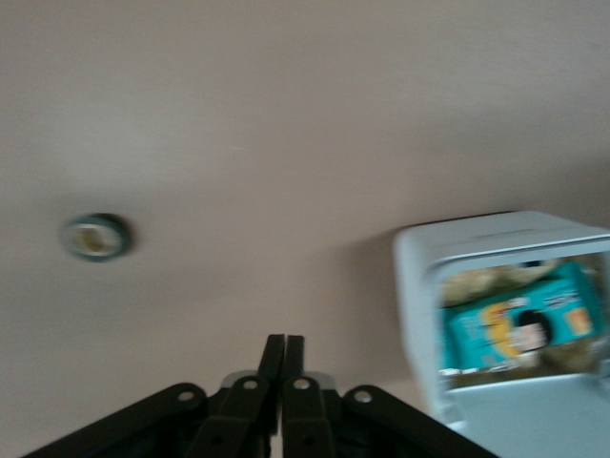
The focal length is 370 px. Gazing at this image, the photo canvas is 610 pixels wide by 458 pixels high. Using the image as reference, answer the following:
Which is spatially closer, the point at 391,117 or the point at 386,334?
the point at 391,117

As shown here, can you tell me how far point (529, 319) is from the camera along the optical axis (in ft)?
0.967

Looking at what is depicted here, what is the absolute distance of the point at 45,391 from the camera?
42.1 centimetres

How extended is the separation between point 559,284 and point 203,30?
364mm

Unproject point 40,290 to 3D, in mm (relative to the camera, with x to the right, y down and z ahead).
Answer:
(-283, 61, 388)

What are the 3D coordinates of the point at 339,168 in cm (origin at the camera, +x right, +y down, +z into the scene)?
(3.0, -6.1, 34.8)

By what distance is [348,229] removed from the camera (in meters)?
0.364

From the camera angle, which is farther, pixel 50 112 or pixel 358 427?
pixel 50 112

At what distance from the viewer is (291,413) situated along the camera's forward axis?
0.100m

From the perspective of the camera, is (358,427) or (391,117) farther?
(391,117)

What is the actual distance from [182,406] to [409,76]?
0.317 metres

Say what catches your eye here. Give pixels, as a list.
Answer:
- black tape ring (96,237)

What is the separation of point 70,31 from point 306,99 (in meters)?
0.215

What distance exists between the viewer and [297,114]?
1.103 ft

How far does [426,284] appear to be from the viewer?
26.1 cm

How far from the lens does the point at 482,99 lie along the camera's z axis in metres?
0.330

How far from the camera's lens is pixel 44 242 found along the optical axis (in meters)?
0.373

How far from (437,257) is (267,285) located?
0.599 ft
